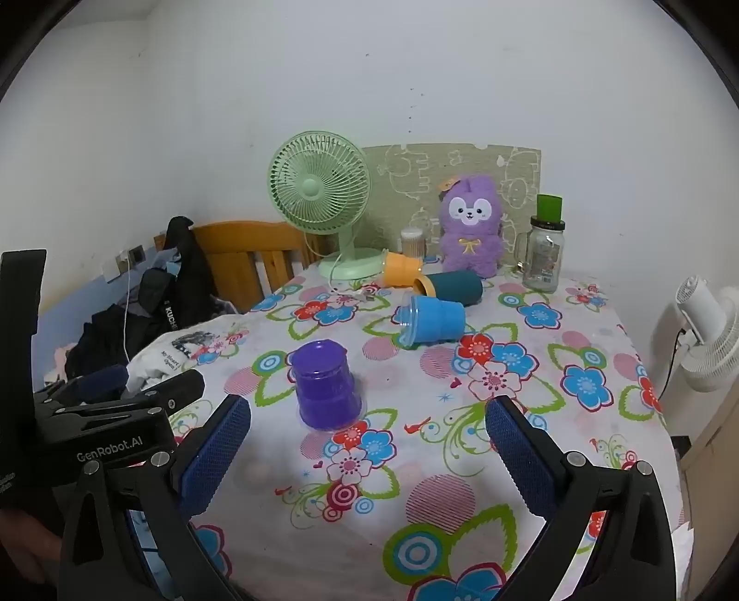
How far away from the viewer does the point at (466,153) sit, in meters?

approx. 0.541 meters

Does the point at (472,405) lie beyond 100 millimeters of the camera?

yes

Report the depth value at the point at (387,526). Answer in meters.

approx. 0.186 meters

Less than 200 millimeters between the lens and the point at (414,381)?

no

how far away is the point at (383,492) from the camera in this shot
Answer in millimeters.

approx. 215 millimeters

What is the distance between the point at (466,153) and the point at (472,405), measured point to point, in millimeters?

approx. 543 millimeters

